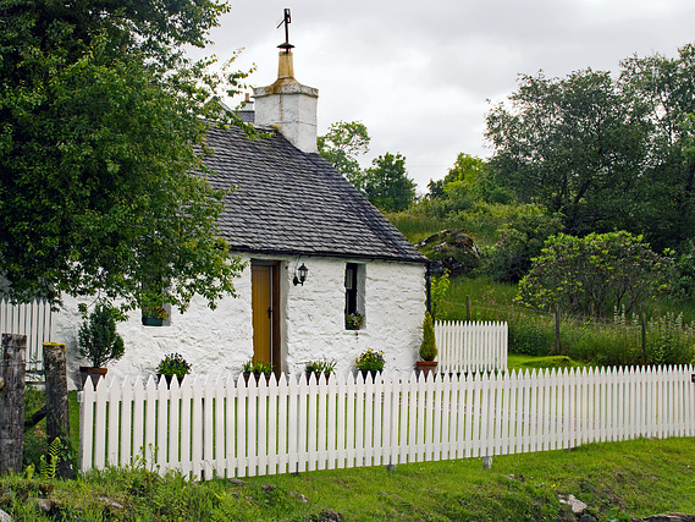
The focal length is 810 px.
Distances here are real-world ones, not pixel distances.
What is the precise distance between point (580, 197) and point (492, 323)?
54.5 feet

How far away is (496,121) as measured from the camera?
117ft

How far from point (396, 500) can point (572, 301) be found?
1616 centimetres

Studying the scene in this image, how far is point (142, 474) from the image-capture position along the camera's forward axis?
730cm

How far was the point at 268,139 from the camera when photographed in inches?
755

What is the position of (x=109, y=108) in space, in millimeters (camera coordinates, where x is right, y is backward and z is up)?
(-2628, -8953, 1685)

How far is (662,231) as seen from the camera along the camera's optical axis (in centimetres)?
3328

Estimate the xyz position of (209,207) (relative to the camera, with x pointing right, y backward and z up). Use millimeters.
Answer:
(-1742, -10221, 678)

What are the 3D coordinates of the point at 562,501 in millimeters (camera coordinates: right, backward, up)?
(2325, -8702, -2602)

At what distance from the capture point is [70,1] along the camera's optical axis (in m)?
10.0

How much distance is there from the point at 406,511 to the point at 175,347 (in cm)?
706

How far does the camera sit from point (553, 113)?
113ft

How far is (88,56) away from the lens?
8948mm

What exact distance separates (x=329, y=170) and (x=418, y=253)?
3141 millimetres

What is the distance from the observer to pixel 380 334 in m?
17.1

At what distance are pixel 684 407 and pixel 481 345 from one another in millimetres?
7497

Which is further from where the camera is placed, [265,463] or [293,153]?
[293,153]

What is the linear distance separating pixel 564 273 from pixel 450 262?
6.72 metres

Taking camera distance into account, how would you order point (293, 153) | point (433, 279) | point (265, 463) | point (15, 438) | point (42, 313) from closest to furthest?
point (15, 438) < point (265, 463) < point (42, 313) < point (293, 153) < point (433, 279)

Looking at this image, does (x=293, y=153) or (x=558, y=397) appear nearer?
(x=558, y=397)

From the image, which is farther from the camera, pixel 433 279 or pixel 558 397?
pixel 433 279

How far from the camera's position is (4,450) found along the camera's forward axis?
7.12 metres

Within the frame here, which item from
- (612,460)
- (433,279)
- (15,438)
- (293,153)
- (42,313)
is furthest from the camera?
(433,279)
